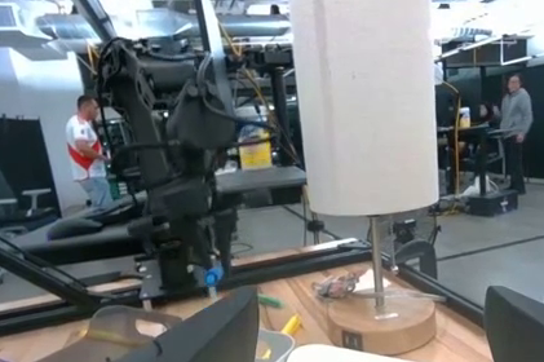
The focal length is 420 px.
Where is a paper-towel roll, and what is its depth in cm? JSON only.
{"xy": [362, 44], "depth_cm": 38.8}
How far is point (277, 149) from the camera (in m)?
1.511
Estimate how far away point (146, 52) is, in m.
0.611
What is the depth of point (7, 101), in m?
4.924
